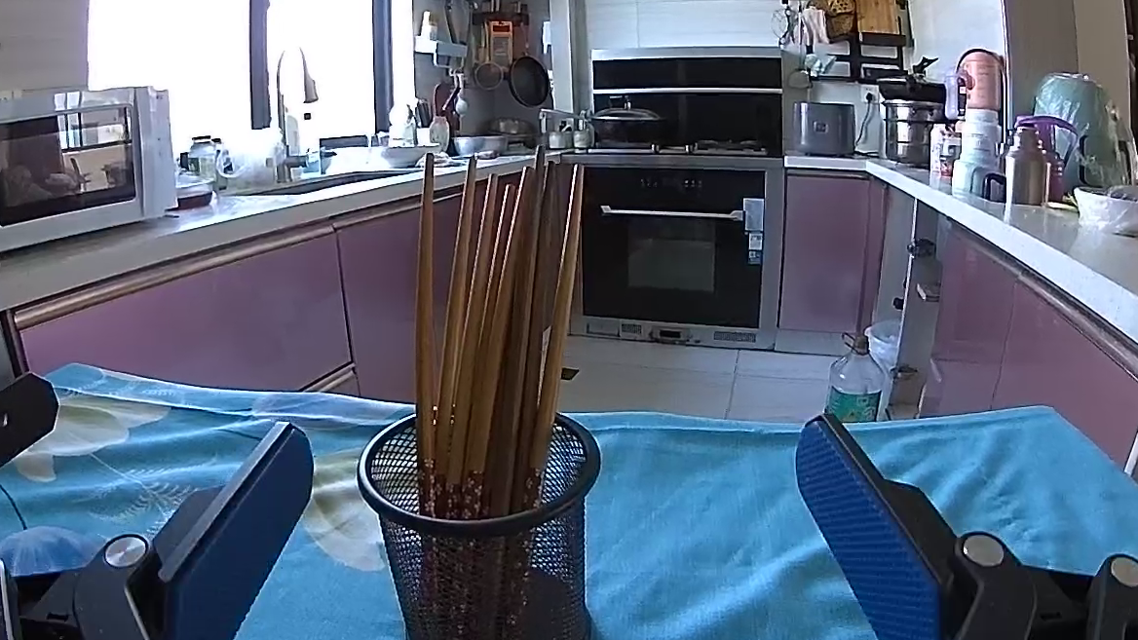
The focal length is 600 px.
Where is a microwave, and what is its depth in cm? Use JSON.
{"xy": [71, 163], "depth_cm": 75.9}
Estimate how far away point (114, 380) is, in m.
0.465
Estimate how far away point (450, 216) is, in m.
1.671
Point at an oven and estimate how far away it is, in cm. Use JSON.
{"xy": [680, 250], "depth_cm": 236.7}
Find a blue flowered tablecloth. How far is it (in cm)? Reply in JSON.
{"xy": [724, 572], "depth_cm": 25.9}
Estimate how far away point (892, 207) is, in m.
1.702
